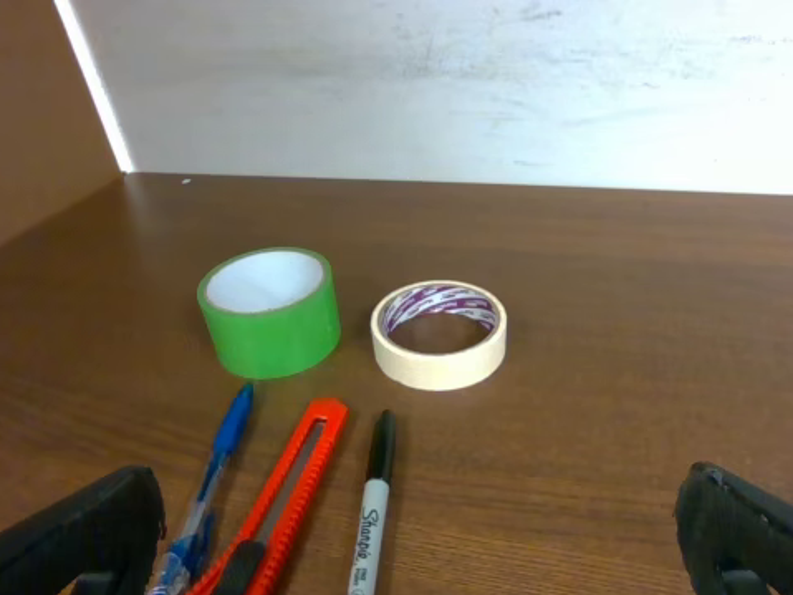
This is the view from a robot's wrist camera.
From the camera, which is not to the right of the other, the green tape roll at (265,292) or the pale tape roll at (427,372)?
the green tape roll

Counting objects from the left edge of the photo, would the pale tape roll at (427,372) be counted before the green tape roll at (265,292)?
no

